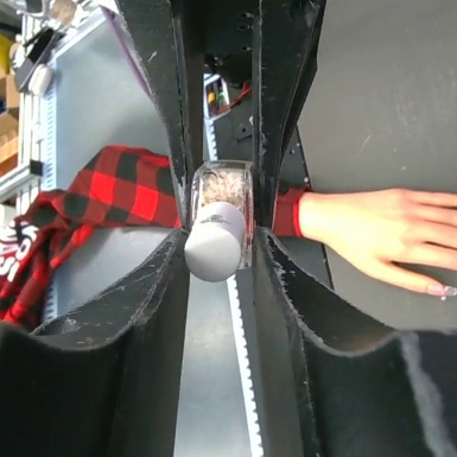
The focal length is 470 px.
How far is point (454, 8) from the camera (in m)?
0.470
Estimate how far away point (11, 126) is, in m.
2.434
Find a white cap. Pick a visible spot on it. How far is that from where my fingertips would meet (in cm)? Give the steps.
Where the fingertips would meet: at (220, 239), depth ≈ 14.9 cm
White cap: at (217, 234), depth ≈ 12.5 cm
Ahead = object depth - fingertip depth = 12.5 - 14.9 = -2.4 cm
Right of the fingertips ≈ 0.0 cm
Down from the fingertips ≈ -0.5 cm
Straight-line distance = sqrt(ahead^2 + right^2 + down^2) = sqrt((-2.4)^2 + 0.0^2 + (-0.5)^2) = 2.5 cm
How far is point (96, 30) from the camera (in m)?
0.856
